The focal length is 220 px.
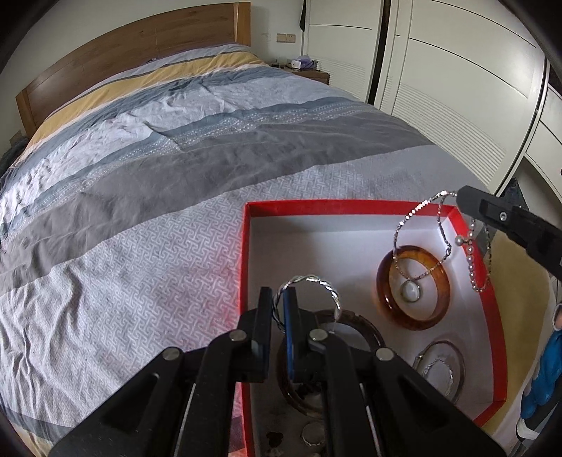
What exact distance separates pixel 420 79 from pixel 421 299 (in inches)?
46.50

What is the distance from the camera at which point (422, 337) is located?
13.0 centimetres

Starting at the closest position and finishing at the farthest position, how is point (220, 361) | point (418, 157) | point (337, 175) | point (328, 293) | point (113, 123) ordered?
point (220, 361), point (328, 293), point (337, 175), point (418, 157), point (113, 123)

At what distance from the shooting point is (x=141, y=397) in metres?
0.044

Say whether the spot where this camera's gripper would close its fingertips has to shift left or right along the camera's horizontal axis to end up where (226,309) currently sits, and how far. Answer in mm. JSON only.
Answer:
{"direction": "left", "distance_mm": 36}

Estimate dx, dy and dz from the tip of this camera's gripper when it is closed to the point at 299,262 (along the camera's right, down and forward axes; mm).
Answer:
(16, -15, 33)

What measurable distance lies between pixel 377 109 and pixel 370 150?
0.950 ft

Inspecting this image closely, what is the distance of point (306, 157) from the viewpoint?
0.251 meters

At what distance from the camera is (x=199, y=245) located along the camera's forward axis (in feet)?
0.564

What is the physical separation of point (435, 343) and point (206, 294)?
188 millimetres

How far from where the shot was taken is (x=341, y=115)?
37.9cm

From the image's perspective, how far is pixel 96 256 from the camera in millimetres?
164

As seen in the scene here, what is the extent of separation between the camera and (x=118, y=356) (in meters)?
0.111

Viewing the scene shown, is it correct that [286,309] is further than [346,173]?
No

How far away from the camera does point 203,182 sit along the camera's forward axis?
0.222 metres

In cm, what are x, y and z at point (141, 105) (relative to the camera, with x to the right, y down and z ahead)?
(-43.9, -41.8, 49.2)

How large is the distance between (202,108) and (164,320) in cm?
44.9

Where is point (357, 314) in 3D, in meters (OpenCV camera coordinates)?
(0.055, 0.054, 0.137)

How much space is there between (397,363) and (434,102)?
47.47 inches

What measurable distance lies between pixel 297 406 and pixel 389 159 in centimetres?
31.1

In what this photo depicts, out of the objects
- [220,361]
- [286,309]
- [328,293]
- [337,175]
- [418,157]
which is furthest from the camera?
[418,157]

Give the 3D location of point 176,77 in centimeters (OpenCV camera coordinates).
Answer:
(-49.6, -77.9, 75.6)

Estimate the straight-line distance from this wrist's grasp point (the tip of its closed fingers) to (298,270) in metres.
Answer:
0.035

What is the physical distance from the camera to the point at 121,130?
1.219 ft

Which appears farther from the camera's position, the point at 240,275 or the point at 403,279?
the point at 403,279

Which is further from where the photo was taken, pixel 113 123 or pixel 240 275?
pixel 113 123

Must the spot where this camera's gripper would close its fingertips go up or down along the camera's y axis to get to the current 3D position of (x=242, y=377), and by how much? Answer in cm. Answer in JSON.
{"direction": "down", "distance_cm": 1.7}
